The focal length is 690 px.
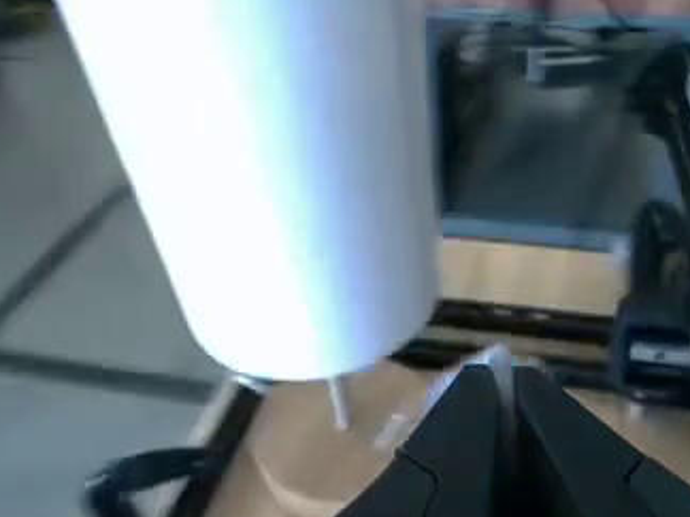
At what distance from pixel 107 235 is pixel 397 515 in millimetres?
2304

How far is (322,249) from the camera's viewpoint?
0.34 meters

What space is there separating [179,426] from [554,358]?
122.1cm

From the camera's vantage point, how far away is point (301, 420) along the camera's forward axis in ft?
1.72

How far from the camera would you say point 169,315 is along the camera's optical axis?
190.8cm

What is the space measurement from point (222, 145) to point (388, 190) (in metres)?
0.08

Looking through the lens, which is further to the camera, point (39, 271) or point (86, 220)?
point (86, 220)

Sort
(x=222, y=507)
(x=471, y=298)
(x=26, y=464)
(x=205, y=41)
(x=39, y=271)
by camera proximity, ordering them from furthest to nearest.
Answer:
(x=39, y=271) > (x=26, y=464) > (x=471, y=298) > (x=222, y=507) > (x=205, y=41)

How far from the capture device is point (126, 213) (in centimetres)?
233.0

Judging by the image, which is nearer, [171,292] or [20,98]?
[171,292]

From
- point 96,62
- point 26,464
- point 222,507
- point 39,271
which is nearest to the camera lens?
point 96,62

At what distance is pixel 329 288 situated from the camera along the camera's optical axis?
0.35 m

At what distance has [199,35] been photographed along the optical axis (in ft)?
0.90

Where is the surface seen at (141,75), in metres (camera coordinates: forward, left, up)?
(0.294, 0.080, 0.073)

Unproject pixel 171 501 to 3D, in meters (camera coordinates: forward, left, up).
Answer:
(0.506, 0.122, -0.173)

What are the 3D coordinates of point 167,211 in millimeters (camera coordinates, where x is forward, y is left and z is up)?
(345, 83, 22)

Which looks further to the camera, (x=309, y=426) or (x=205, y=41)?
(x=309, y=426)

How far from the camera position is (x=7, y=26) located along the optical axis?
3795 millimetres

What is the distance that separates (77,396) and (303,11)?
1641 mm

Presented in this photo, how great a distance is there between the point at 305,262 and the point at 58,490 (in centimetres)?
139.9

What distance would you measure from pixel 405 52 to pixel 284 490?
31.7cm

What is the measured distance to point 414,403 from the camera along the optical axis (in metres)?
0.52

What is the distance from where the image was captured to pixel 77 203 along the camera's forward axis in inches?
95.02
